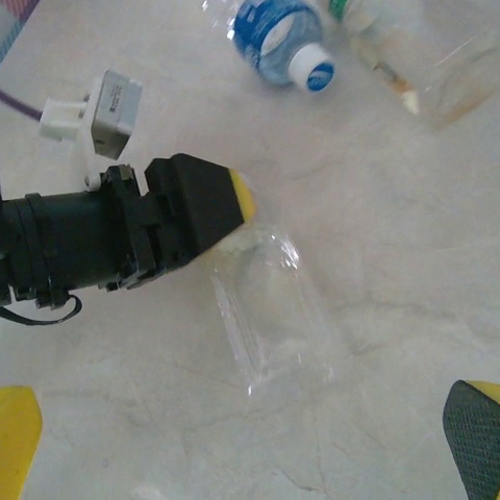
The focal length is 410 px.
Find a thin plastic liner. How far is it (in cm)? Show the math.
Position in the image: (288, 348)
Edge pixels: (226, 327), (317, 294)
Apparent size = sqrt((317 - 226)^2 + (327 - 294)^2) = 97 px
Actual size: about 7.2 cm
Distance from the camera = focal length * actual size / apparent size = 410 * 7.2 / 97 = 30.4 cm
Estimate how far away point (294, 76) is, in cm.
30.9
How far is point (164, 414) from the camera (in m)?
0.31
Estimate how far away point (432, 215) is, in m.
0.27
